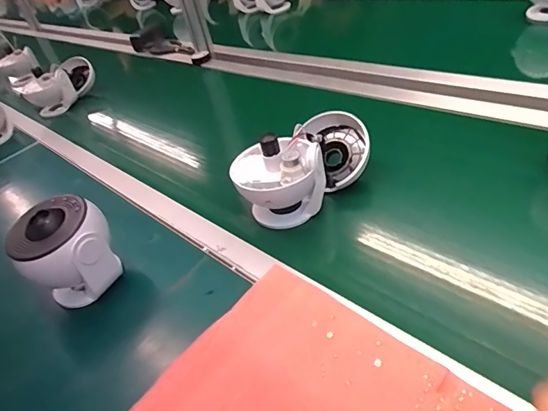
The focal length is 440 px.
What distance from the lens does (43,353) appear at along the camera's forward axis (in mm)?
517

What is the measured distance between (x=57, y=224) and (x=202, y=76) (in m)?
0.812

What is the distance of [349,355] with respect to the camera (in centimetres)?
40.9

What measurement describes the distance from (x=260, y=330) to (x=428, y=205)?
464 millimetres

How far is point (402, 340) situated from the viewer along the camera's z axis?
409 mm

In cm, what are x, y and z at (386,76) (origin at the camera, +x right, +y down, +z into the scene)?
(21.7, -25.1, 85.7)

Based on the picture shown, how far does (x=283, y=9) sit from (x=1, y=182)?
991mm

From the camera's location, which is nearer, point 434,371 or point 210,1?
point 434,371

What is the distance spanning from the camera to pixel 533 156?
25.67 inches

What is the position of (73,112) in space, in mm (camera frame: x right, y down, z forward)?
(-516, -239, 1109)

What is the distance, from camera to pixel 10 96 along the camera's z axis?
1436mm

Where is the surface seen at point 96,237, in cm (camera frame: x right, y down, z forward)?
(-21.0, 3.8, 51.0)

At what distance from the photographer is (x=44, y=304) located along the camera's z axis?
0.567 m

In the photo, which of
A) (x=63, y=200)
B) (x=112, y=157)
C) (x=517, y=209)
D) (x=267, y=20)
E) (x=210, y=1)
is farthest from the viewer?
(x=210, y=1)

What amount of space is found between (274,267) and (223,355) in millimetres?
120

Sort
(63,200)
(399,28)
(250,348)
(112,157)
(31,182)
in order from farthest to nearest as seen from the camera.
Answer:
(399,28) > (112,157) > (31,182) > (63,200) > (250,348)

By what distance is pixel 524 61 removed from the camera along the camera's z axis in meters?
1.006

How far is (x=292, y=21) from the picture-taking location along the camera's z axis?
5.031ft

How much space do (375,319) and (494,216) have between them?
1.173 feet

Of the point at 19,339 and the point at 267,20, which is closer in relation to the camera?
the point at 19,339

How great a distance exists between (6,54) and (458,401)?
159.2cm

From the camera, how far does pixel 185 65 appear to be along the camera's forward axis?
1.195 metres

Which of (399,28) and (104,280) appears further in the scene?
(399,28)
